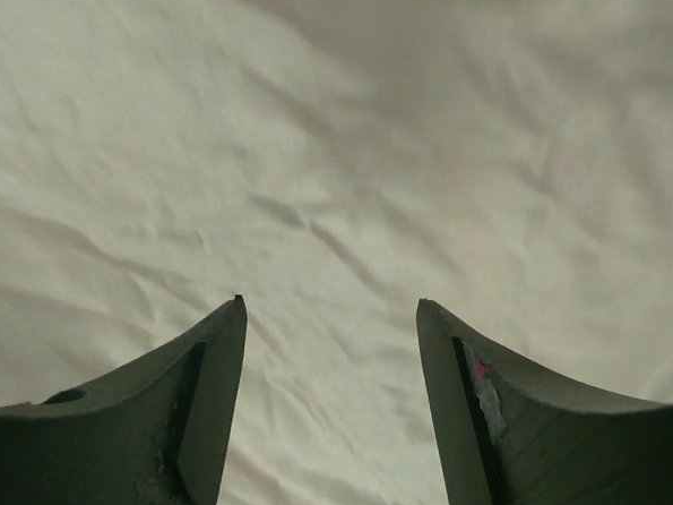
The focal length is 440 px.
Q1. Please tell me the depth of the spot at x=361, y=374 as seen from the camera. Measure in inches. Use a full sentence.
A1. Relative to the camera, the spot at x=361, y=374 sits at a depth of 9.3 inches.

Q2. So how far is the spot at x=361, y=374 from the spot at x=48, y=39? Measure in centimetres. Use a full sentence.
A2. As the crow flies, the spot at x=361, y=374 to the spot at x=48, y=39 is 22.5 centimetres.

